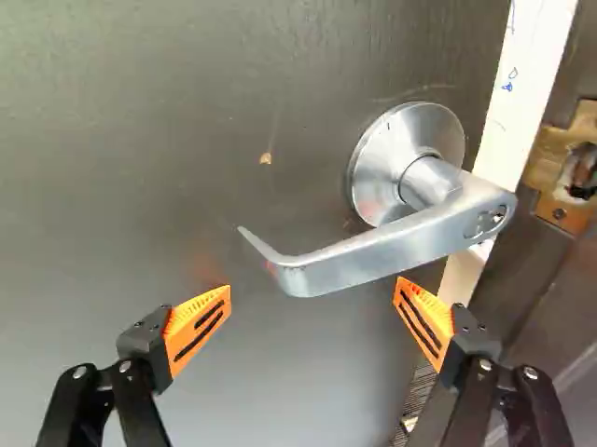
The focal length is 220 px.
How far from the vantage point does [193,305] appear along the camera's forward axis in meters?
0.140

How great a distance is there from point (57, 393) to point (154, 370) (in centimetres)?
3.6

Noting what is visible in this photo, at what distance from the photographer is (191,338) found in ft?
0.438

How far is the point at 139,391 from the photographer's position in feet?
0.294

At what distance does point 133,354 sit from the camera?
10.1 cm

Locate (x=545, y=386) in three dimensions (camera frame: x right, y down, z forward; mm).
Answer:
(104, 67, 92)

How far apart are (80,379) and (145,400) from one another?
3.4 centimetres

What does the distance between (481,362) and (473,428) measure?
0.036 metres

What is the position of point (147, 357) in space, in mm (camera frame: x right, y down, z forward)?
(-74, 58, 102)

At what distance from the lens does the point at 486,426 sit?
0.079 m

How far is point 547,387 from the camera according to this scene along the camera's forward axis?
9.1 centimetres

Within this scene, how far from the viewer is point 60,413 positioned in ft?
0.261

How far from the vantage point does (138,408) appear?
8.3 centimetres

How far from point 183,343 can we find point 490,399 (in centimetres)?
14.9

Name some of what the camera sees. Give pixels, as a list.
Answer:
- door (141,141)
- brass strike plate (565,177)
- lever (373,256)
